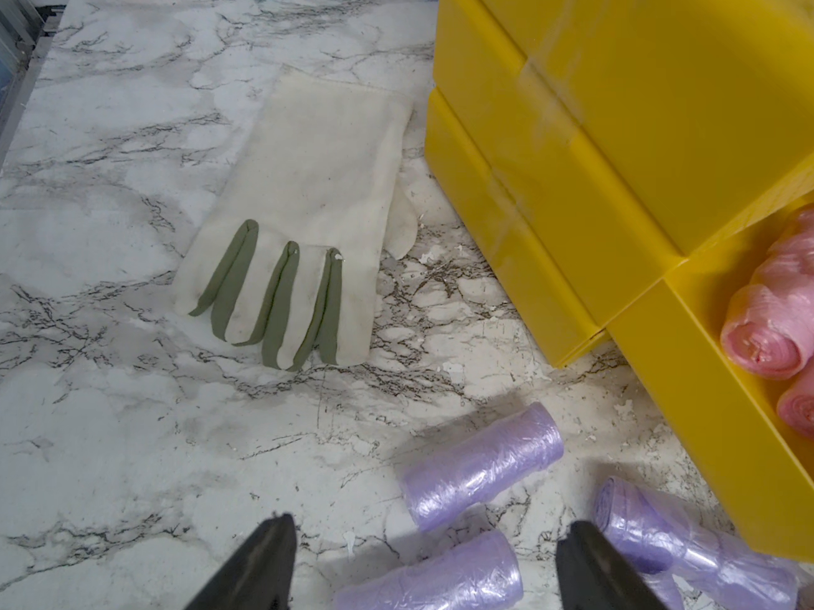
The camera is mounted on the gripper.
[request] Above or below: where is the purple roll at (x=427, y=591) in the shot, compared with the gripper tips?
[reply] Below
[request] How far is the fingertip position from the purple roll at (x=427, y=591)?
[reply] Approx. 16.1 cm
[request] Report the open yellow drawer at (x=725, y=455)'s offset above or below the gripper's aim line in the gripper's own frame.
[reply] 6.1 cm down
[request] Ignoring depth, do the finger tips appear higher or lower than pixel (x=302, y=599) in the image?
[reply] Higher
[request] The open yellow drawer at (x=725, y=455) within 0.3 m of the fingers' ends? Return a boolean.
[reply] True
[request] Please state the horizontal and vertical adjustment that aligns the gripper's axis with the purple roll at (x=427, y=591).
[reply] 0.3 cm right, 14.4 cm down
